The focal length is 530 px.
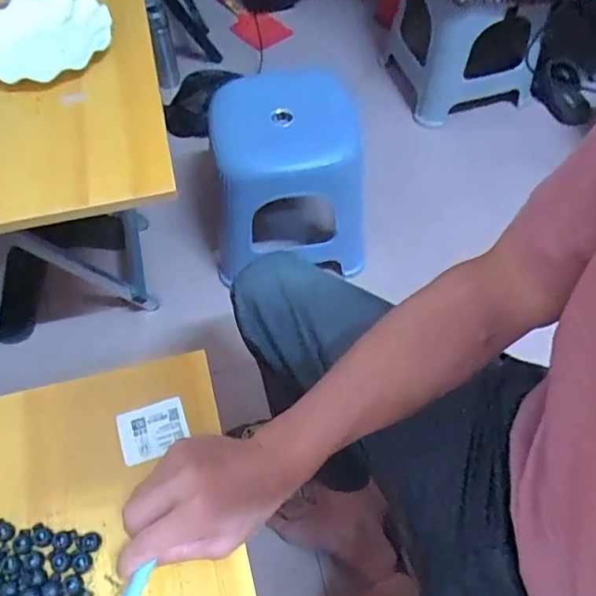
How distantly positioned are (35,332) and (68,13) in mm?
587

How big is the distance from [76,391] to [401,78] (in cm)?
142.1

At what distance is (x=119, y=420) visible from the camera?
1.483 feet

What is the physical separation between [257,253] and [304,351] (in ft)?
1.475

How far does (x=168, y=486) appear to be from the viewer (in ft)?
1.182

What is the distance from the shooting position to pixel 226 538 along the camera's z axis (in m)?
0.368

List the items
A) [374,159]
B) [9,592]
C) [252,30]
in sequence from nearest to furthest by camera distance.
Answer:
[9,592] < [374,159] < [252,30]

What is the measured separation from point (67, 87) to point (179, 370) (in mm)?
433

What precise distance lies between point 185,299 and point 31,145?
505mm

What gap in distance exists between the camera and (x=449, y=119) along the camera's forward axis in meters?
1.397

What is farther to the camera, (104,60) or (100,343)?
(100,343)

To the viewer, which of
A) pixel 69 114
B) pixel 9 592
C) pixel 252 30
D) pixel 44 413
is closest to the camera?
pixel 9 592

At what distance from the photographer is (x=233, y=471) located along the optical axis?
39.0 centimetres

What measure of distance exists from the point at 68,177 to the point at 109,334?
41.9 cm

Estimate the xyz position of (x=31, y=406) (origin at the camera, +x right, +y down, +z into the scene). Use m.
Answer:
(-0.241, 0.099, 0.460)

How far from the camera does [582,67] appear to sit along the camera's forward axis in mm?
1434

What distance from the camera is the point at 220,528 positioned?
1.182 feet

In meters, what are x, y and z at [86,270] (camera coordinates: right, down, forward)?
(-0.385, -0.047, 0.955)

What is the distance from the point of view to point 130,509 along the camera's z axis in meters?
0.361

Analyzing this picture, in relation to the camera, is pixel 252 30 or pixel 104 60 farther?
pixel 252 30

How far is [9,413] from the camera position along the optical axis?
45.4 centimetres

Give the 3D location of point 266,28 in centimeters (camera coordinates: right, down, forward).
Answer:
(-10.4, -81.2, 171.6)

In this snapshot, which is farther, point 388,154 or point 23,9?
point 388,154
